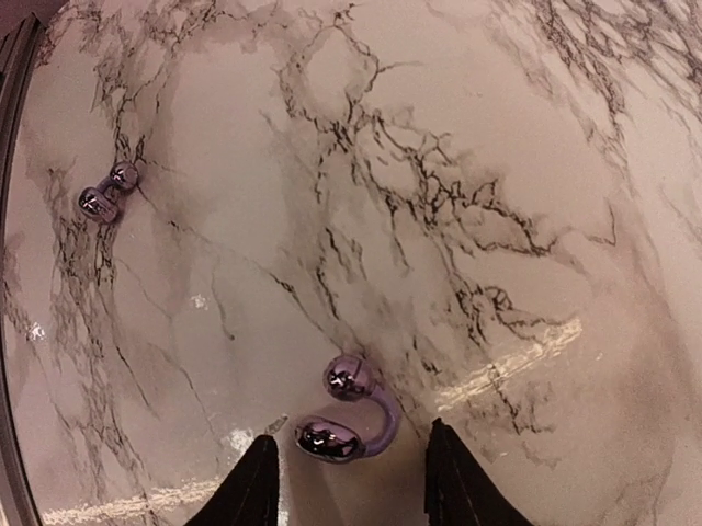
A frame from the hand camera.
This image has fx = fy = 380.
How far do you reckon the surface at (101, 274) is from the desk at pixel (494, 164)?
6.1 inches
How much greater is the camera distance to the desk at pixel (494, 164) than to the earbud at pixel (329, 441)?
1.3 inches
Is the surface at (573, 77) nearer to the camera than the surface at (80, 509), or the other way round?
the surface at (80, 509)
I need the actual distance from the earbud at pixel (329, 441) to the surface at (205, 331), not the on-screen one.
2.2 inches
what depth is the surface at (101, 274) at
5.2 inches
Roughly how far is the surface at (80, 509) from the surface at (573, 77) in the actual scene?
10.7 inches
Let me know the depth of the surface at (530, 229).
4.4 inches
